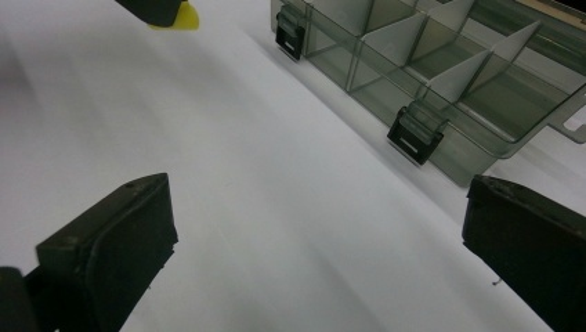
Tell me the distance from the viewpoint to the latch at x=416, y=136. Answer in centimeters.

16.3 cm

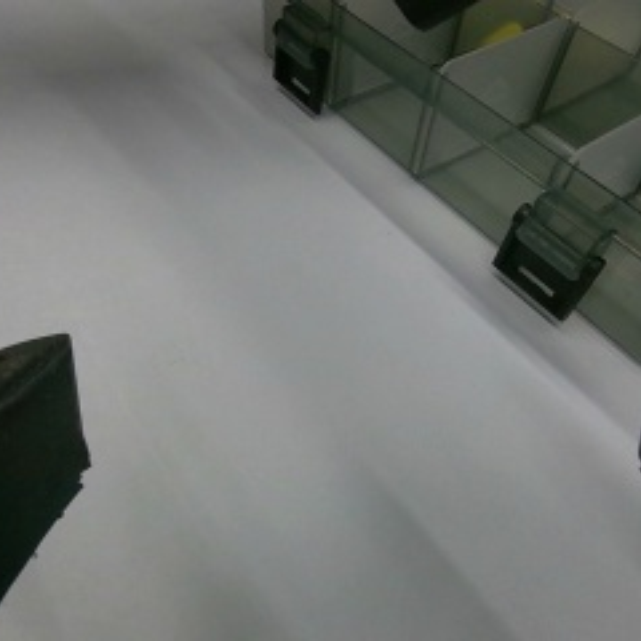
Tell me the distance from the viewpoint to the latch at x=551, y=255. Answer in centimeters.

15.5 cm

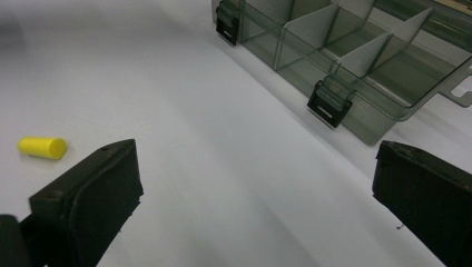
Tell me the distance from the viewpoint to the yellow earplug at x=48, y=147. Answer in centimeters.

13.9 cm

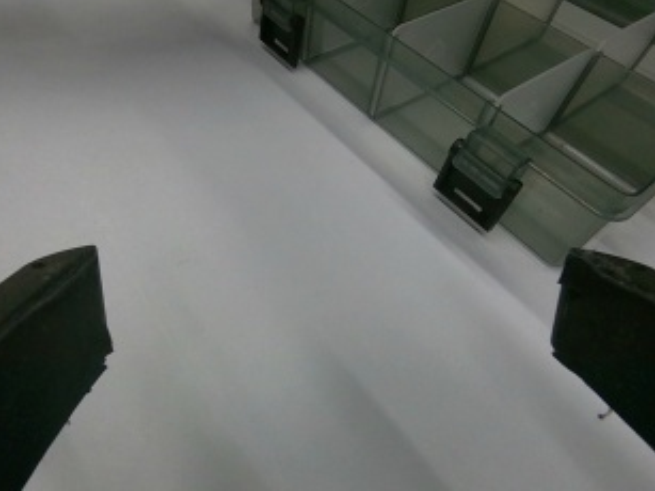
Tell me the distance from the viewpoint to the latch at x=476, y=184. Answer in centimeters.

16.2 cm

